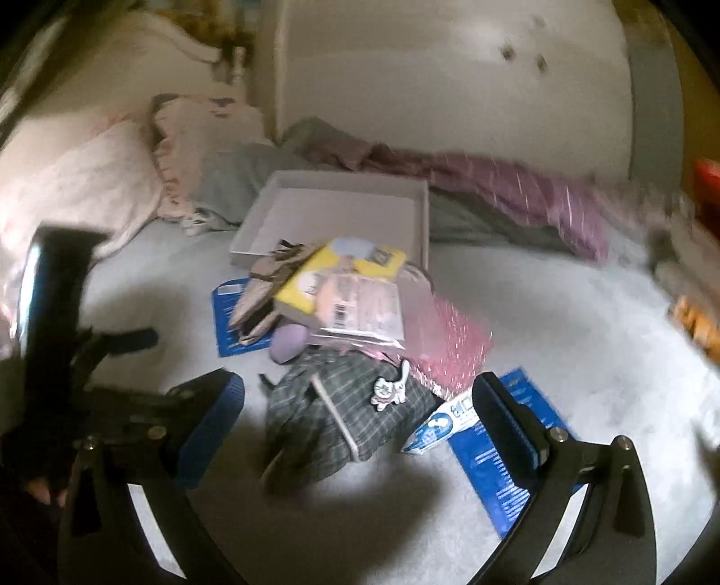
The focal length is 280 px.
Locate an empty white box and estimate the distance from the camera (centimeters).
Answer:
(342, 212), 43.2 centimeters

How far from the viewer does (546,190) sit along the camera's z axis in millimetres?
435

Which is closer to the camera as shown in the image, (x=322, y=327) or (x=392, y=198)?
(x=322, y=327)

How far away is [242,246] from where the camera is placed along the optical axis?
38.1cm

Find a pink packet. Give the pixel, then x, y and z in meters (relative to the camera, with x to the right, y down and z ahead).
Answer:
(365, 311), at (0.005, 0.009, 0.182)

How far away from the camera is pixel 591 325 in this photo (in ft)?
0.888

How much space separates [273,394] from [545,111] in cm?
145.5

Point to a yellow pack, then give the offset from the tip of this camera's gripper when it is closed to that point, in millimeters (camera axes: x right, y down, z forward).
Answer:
[342, 275], offset (-12, -52, 73)

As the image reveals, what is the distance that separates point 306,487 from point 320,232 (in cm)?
34.7

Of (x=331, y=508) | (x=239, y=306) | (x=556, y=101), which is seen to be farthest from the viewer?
(x=556, y=101)

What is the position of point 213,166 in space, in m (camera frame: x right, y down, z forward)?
(-0.313, -0.284, 0.496)

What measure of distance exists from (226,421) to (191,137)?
2.942ft

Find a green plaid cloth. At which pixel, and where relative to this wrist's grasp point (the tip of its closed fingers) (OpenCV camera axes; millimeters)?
(347, 416), offset (-7, 28, 10)

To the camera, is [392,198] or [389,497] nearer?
[389,497]

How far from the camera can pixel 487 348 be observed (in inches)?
9.35

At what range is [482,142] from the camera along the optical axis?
1005 millimetres

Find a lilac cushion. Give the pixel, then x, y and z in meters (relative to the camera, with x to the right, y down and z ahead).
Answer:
[290, 344], at (-0.050, 0.036, 0.202)

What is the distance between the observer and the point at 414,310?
0.655 feet

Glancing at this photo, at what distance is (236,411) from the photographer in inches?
3.89

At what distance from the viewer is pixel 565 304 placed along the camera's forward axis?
31.2 centimetres

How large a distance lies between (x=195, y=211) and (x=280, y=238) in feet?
0.901

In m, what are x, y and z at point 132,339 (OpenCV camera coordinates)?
(-0.189, 0.036, 0.174)
